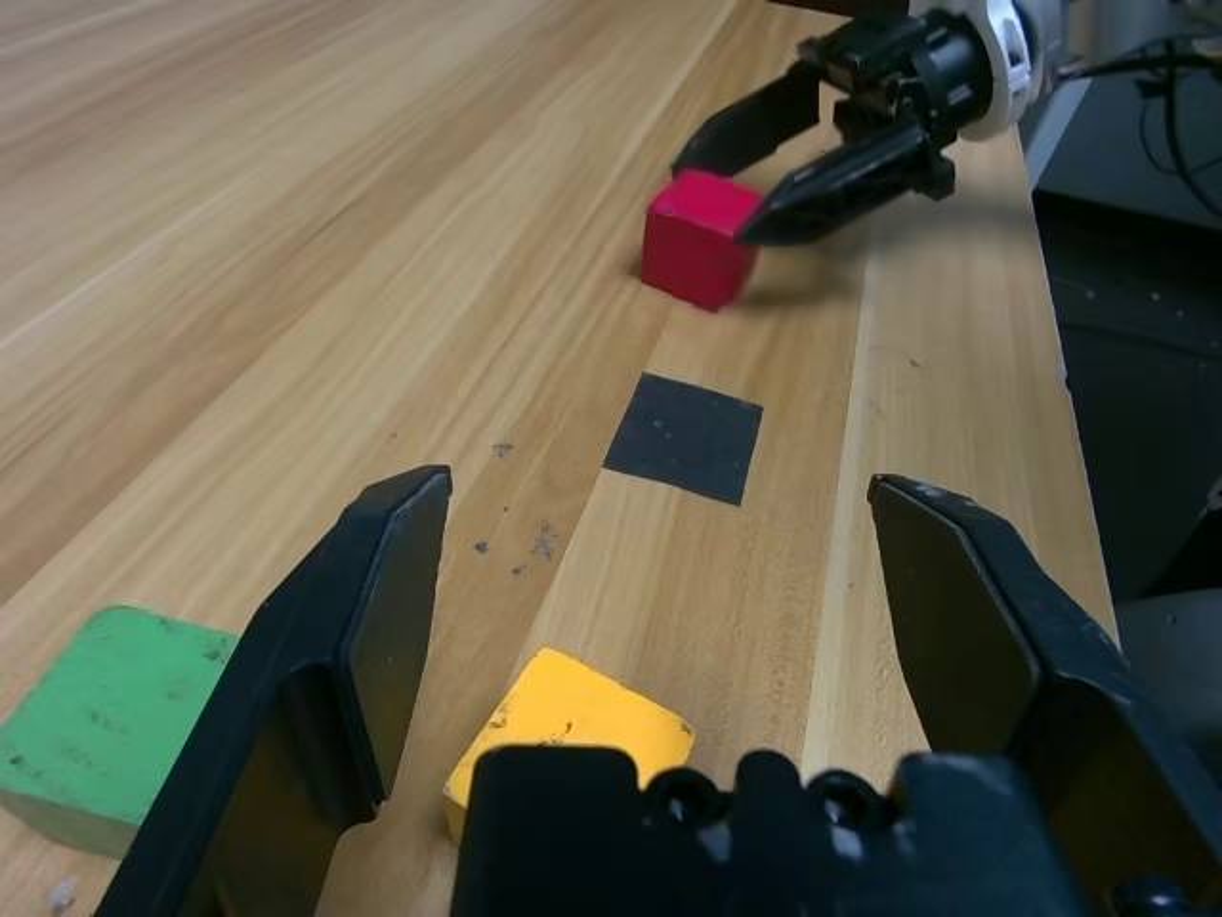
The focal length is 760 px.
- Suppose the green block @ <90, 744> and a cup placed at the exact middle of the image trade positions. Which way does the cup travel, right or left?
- left
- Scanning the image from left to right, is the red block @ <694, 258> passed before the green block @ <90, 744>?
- no
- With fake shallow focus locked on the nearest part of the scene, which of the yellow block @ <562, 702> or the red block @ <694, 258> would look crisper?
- the yellow block
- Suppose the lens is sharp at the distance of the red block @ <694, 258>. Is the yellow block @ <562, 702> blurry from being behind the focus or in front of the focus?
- in front of the focus
